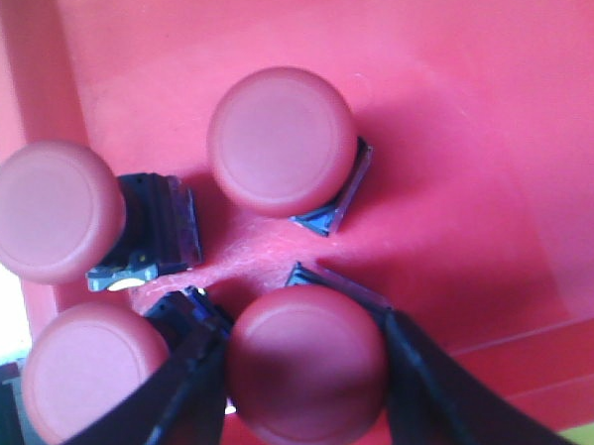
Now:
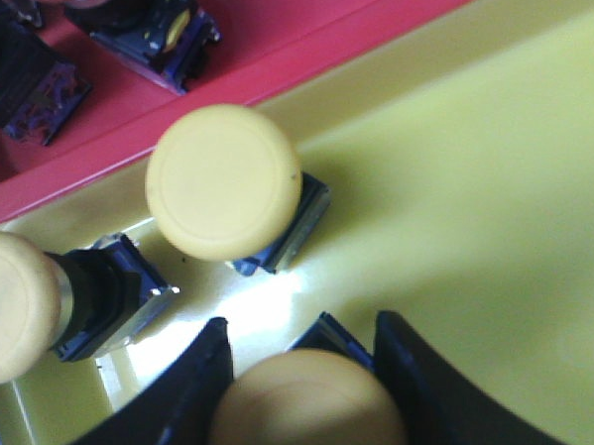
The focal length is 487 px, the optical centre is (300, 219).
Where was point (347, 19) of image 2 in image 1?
[576, 373]
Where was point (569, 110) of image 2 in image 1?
out of view
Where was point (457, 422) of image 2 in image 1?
on the gripper
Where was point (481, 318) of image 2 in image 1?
out of view
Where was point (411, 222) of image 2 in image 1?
out of view
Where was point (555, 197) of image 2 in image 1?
out of view
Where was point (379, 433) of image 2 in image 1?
moved
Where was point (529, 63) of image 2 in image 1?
out of view
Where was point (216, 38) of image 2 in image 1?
hidden
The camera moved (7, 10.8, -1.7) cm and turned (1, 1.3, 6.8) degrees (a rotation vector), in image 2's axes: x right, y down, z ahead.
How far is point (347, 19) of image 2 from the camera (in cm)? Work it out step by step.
Match in image 1: (576, 373)
Lens distortion: small
With the camera's turn undone = (576, 373) rotated by (-1, -1.3, -6.8) degrees = (580, 347)
Disparity in y = 347 − 19 = 328 px
Pixels from centre = 347 − 219 = 128 px
Depth = (focal length × move down − pixels from centre × move ahead) / disparity = (487 × 10.8 − 128 × (-1.7)) / 328 = (5259.6 − (-217.6)) / 328 = 5477.2 / 328 = 16.7 cm
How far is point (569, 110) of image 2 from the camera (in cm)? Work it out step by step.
Match in image 1: out of view, so can't triangulate
Depth ≈ 18.5 cm
